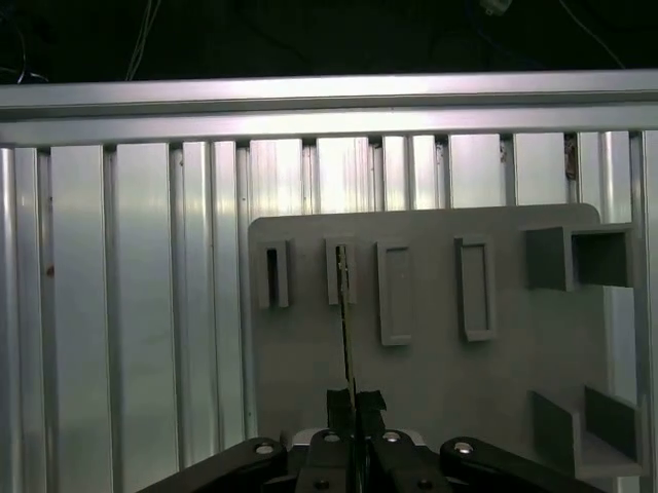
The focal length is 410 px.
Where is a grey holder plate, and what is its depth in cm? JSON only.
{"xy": [432, 379], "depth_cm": 23.6}
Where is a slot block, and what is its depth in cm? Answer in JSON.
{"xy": [333, 253], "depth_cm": 22.7}
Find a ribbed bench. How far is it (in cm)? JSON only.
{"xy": [134, 307], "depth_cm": 24.4}
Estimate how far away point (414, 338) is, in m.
0.236
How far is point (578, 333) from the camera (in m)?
0.238
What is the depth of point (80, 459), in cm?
24.3
